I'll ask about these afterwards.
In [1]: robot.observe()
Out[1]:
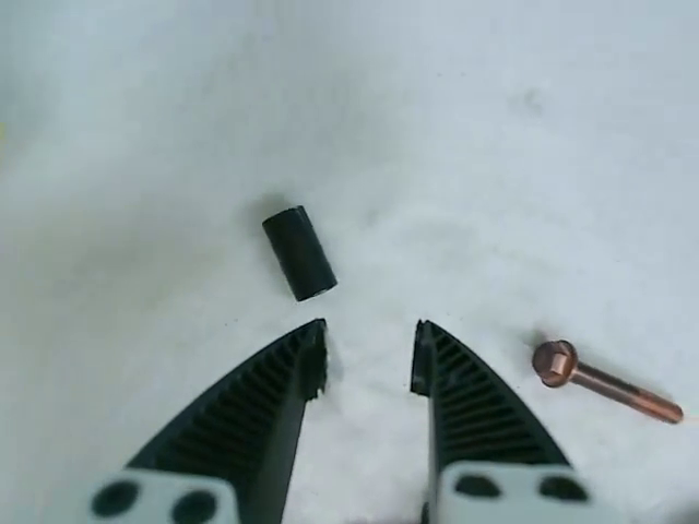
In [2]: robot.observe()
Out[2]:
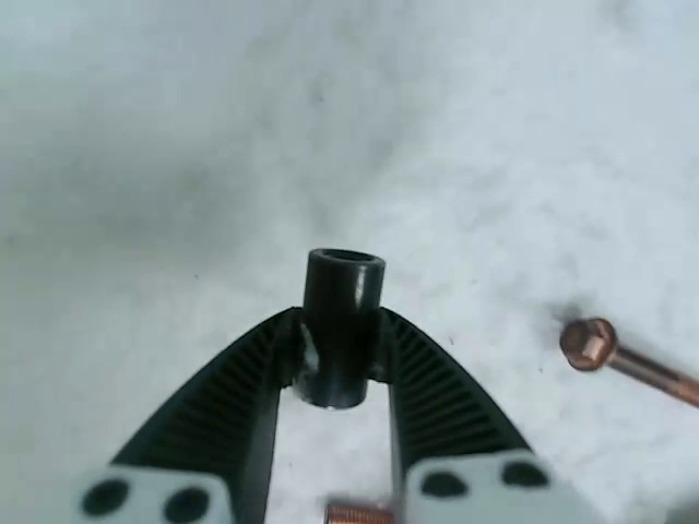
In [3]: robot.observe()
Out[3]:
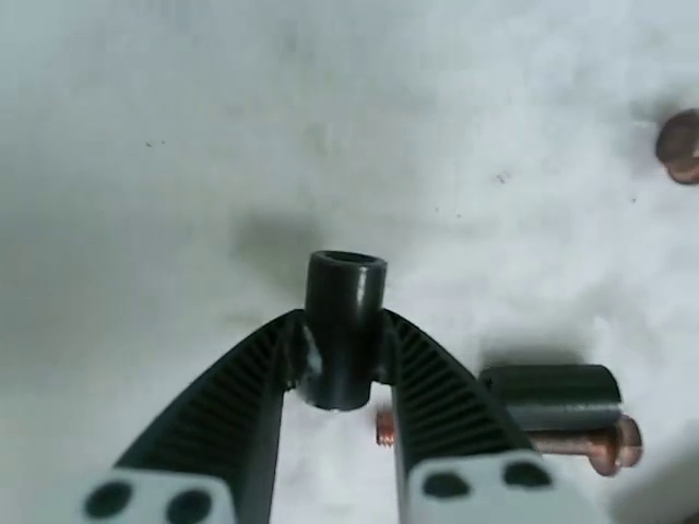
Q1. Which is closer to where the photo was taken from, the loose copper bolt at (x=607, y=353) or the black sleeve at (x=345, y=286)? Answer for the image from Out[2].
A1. The black sleeve.

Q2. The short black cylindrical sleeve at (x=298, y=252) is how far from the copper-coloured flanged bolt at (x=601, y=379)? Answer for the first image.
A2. ~13.2 cm.

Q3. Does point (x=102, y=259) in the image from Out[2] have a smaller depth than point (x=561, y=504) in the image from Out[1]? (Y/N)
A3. N.

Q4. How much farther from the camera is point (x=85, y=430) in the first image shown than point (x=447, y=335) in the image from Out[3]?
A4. 4.4 cm.

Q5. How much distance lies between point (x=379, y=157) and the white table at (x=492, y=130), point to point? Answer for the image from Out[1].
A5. ~4.9 cm.

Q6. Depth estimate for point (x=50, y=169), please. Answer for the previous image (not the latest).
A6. ~14.7 cm.

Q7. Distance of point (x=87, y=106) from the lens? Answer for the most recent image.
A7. ~12.1 cm.

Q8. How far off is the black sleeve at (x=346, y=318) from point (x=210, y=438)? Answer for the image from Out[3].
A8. ~4.2 cm.

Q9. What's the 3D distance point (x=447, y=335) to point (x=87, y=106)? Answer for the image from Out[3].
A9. ~10.9 cm.

